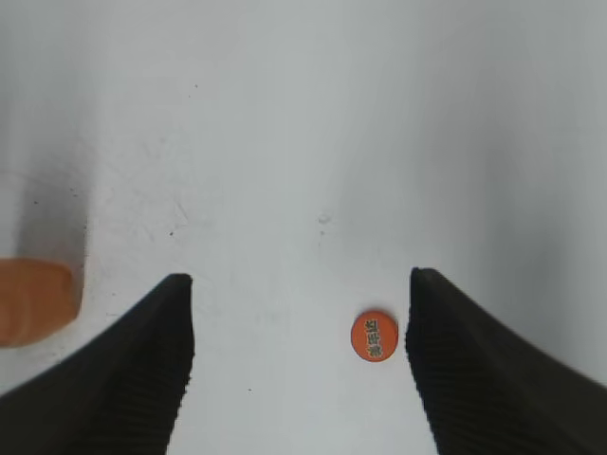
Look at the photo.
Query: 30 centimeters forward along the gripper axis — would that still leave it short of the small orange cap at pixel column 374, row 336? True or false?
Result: false
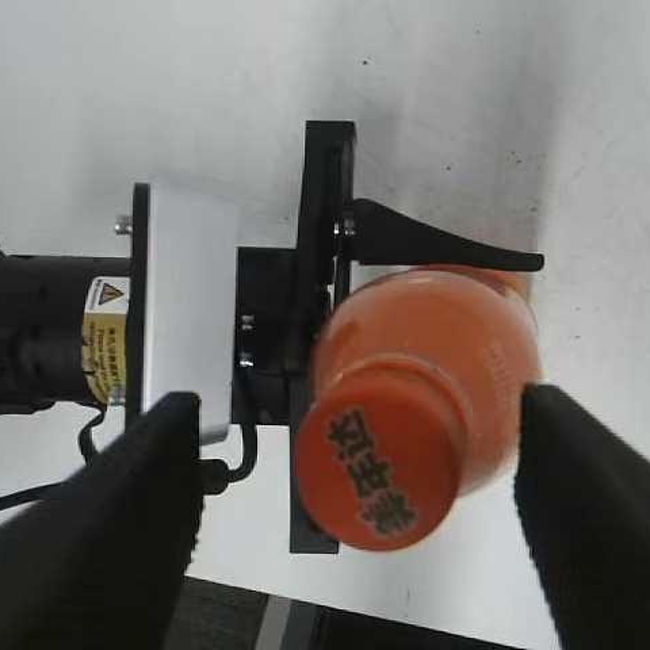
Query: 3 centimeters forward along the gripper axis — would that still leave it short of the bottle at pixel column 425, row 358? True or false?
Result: false
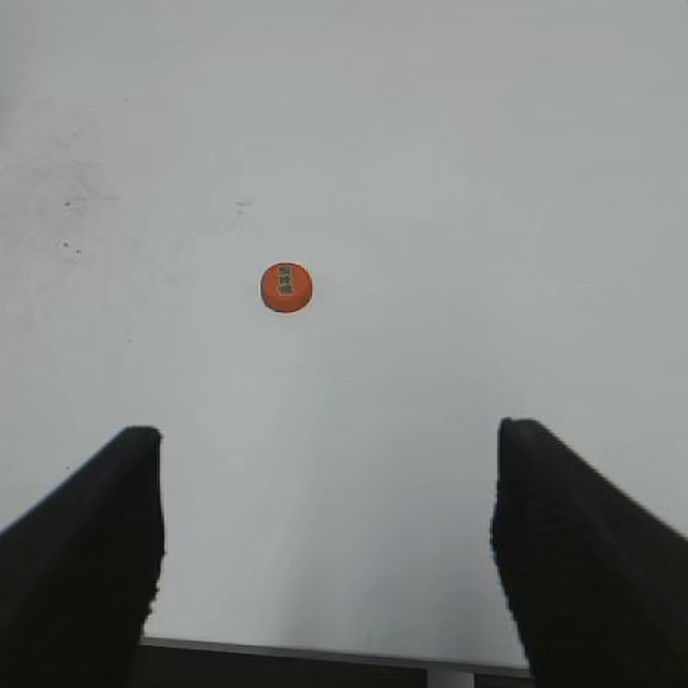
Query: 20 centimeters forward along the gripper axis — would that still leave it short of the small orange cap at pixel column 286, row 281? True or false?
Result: true
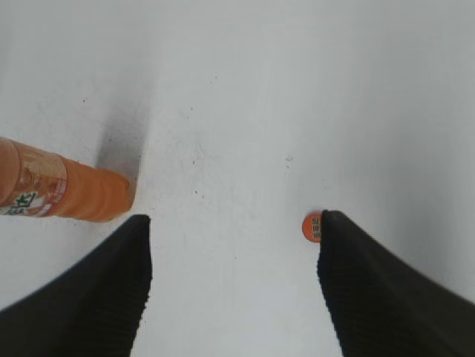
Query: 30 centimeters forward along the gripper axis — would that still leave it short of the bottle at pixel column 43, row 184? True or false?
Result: false
